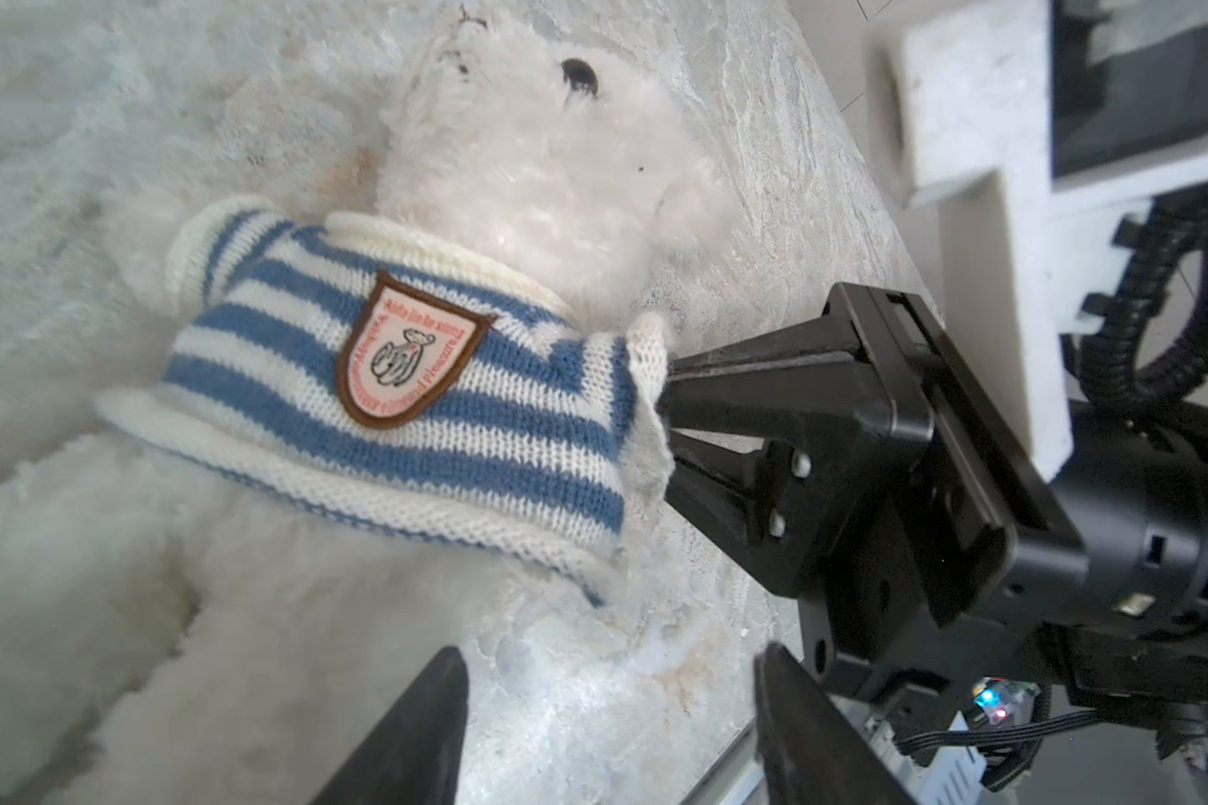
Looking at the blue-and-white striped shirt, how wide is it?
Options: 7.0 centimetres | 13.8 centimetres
7.0 centimetres
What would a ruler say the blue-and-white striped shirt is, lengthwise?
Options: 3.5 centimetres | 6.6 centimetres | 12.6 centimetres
12.6 centimetres
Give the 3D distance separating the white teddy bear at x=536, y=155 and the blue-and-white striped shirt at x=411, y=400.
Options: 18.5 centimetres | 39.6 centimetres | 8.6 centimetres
8.6 centimetres
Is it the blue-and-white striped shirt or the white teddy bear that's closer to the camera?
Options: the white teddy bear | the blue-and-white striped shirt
the blue-and-white striped shirt
